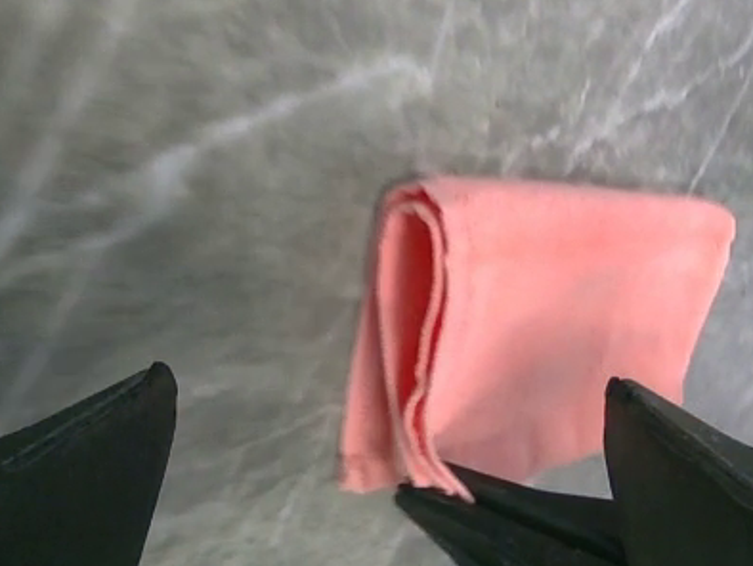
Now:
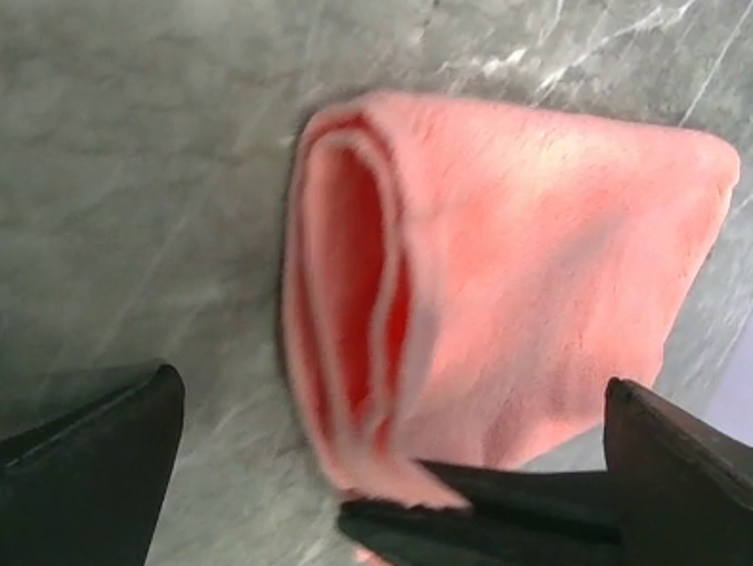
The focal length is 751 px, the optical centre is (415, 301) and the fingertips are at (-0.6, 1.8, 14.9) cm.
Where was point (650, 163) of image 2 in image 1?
[646, 221]
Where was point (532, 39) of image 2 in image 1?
[564, 121]
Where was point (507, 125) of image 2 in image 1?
[523, 194]
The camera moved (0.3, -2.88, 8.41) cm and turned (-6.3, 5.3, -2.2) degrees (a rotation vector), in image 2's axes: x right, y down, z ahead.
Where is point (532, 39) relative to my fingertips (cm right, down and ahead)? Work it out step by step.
Match in image 1: (564, 121)
Lens distortion: small
With the camera's turn undone = (564, 121) rotated by (6.3, -5.3, 2.2) degrees = (505, 39)
Shift in x = 505 - 532 = -27 px
Pixels from centre = 505 - 415 = 90 px
Depth = (focal length × move right - pixels from centre × move ahead) / shift = (751 × 0.3 - 90 × 8.41) / (-27) = (225.3 - 756.9) / (-27) = -531.6 / (-27) = 19.7 cm
Right of the camera = (x - centre x) × depth / focal length = (532 - 415) × 19.7 / 751 = 3.1 cm
Down from the camera = (y - centre y) × depth / focal length = (39 - 301) × 19.7 / 751 = -6.9 cm
From the fingertips = (right, down, depth) - fingertips = (3.1, -6.9, 19.7) - (-0.6, 1.8, 14.9) = (3.7, -8.7, 4.8) cm
Between the fingers? no
